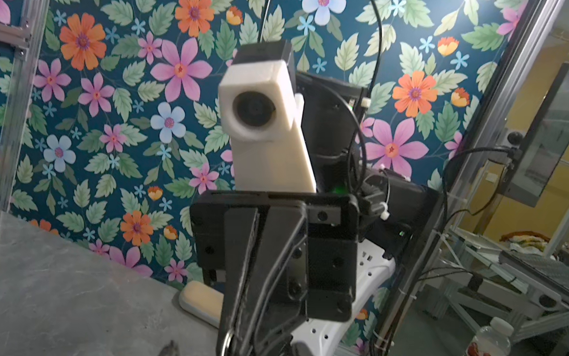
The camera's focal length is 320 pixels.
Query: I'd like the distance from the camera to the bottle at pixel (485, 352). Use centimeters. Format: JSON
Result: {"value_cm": 80.6}
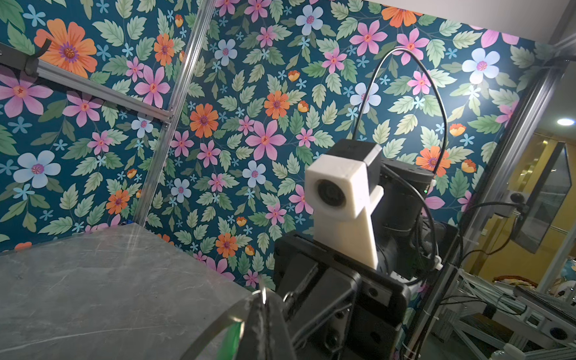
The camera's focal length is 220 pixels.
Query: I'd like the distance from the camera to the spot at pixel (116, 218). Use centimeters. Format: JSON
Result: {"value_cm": 72.9}
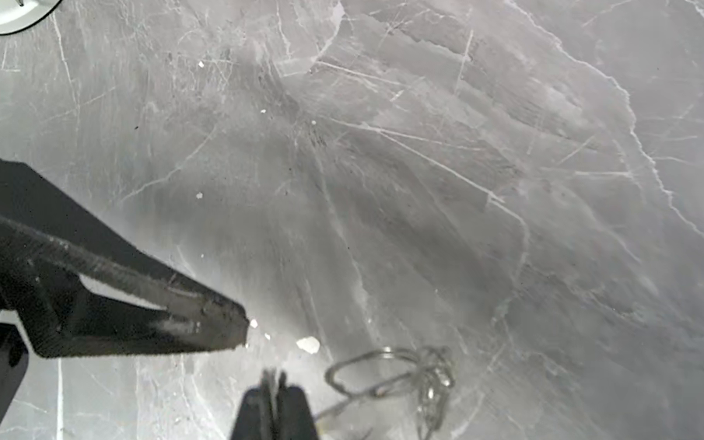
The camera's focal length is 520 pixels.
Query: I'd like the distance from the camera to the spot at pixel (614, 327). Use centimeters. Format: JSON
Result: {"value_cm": 31.4}
